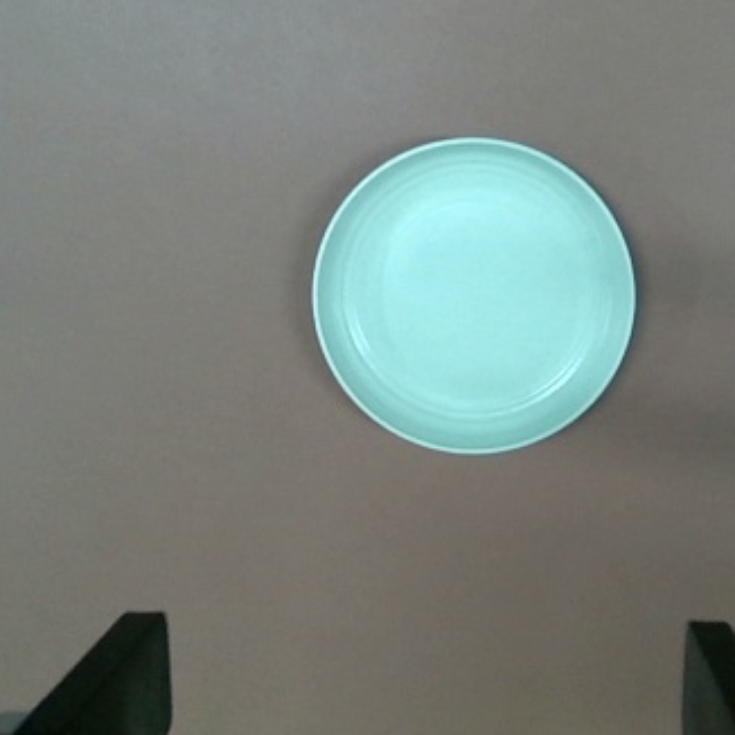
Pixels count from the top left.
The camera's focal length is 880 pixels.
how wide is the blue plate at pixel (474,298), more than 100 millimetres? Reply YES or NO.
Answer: YES.
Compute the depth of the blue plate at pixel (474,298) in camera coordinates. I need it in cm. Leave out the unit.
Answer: 56.2
